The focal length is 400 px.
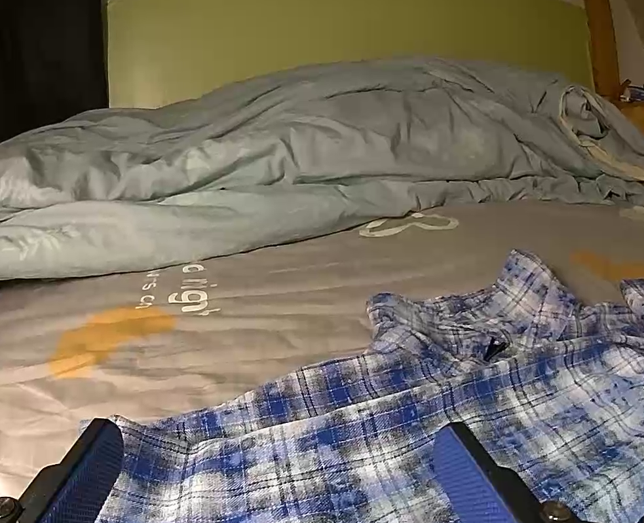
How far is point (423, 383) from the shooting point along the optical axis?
0.267 metres

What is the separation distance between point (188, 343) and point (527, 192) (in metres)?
0.687

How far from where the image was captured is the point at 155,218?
0.483 m

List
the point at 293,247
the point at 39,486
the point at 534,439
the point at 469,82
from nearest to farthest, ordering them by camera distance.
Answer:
the point at 39,486, the point at 534,439, the point at 293,247, the point at 469,82

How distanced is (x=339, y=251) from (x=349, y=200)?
0.098m

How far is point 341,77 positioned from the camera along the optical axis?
0.770 meters

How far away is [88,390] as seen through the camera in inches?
10.59

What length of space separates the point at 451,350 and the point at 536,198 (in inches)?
21.71

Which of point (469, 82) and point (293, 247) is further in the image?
point (469, 82)

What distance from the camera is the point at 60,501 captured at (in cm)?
6.0

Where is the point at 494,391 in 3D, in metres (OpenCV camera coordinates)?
(0.115, 0.081, 0.238)

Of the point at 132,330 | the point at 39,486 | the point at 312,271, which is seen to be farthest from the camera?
the point at 312,271

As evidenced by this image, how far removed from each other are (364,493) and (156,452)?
12.2 cm

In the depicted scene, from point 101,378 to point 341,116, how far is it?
549mm

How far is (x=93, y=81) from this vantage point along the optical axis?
0.747 metres

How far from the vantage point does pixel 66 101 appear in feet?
2.407

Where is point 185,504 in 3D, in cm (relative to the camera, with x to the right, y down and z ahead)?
(-6.7, 12.2, 16.8)

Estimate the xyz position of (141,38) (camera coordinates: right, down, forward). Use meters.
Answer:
(-0.396, -0.537, 0.771)

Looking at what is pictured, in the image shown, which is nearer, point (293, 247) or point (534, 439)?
point (534, 439)

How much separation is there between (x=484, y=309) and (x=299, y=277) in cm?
20.7

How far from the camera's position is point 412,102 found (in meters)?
0.734

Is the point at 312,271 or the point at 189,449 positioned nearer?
the point at 189,449

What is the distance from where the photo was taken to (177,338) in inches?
13.57
